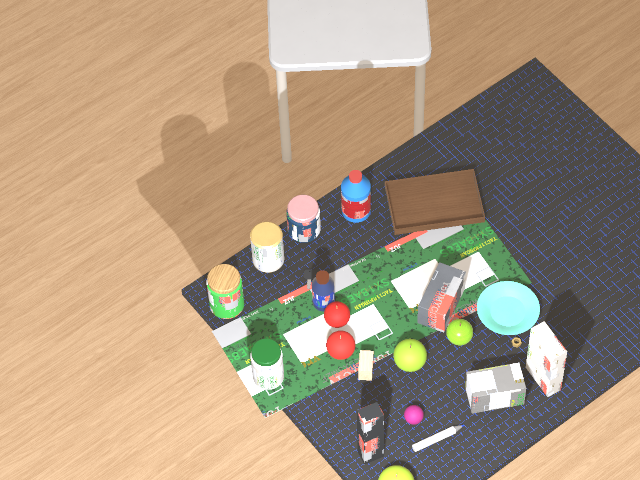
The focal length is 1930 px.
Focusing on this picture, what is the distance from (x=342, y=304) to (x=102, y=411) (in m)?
1.073

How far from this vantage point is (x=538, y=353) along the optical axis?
419.8 cm

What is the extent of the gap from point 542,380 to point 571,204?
50.3cm

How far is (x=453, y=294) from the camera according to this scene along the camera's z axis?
4.335 m

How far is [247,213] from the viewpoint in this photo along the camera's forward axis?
549.8 cm

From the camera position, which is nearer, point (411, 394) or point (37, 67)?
point (411, 394)

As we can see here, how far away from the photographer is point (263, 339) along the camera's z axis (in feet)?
13.887

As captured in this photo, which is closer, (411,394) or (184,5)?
(411,394)

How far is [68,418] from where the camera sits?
5157 mm

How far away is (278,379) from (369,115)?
1.572 metres

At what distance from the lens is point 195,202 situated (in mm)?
5523

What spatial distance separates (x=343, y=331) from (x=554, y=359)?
19.20 inches

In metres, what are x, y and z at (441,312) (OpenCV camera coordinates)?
(0.271, 0.162, 4.310)

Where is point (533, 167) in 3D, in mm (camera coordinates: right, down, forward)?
(510, -173, 4610)

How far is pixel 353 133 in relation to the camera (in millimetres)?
5641

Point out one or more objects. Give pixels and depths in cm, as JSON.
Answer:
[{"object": "box", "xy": [441, 297], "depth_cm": 433.1}]

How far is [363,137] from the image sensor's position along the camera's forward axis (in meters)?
5.632

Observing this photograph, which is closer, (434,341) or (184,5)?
(434,341)
